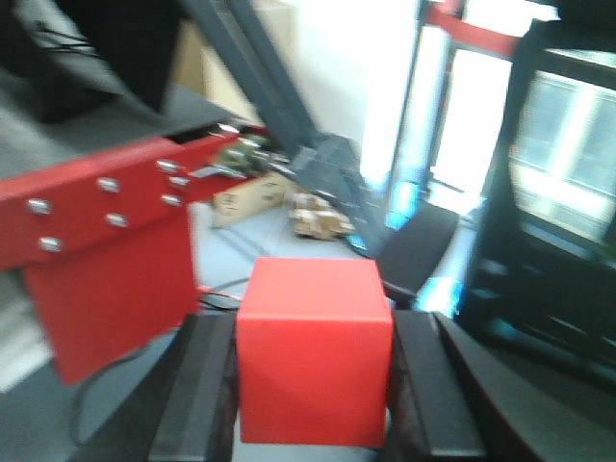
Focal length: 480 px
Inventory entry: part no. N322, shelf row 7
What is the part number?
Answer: N322
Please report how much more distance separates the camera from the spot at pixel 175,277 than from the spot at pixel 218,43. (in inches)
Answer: About 7.5 inches
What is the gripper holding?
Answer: It is holding a red block.
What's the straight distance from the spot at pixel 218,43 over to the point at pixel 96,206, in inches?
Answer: About 10.4 inches
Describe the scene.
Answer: A red block sits between dark gripper fingers in the foreground. Behind it, out of focus, are a red structure with round silver bolts, a grey metal arm or beam, and some cables. Bright light comes in at the upper right, where there are dark upright shapes.
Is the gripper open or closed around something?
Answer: Closed around something
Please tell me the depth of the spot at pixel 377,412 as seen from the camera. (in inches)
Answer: About 4.1 inches
